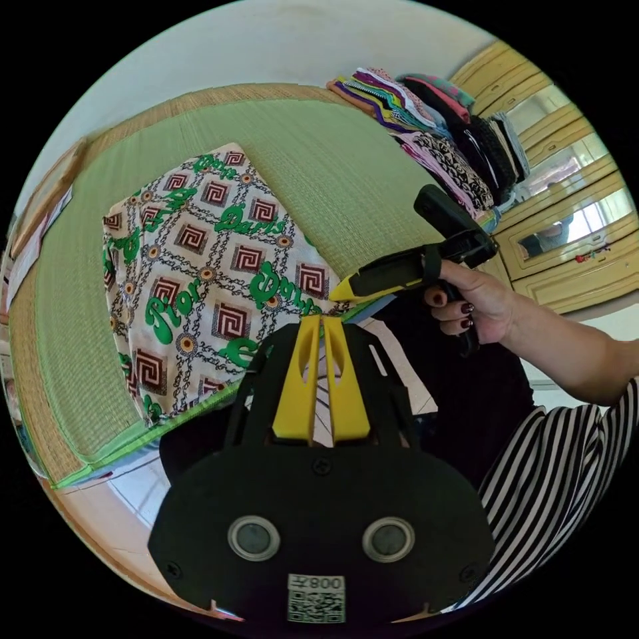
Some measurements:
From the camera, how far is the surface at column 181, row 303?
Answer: 387 millimetres
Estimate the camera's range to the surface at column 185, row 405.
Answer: 367 millimetres
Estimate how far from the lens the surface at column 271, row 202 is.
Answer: 549 millimetres
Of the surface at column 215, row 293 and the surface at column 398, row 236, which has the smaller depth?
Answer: the surface at column 215, row 293
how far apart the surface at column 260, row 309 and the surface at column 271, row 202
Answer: 394 millimetres
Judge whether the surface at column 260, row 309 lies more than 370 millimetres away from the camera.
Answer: yes
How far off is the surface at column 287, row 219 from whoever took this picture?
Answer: 551 millimetres
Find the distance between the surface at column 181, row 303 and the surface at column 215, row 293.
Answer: 94 millimetres
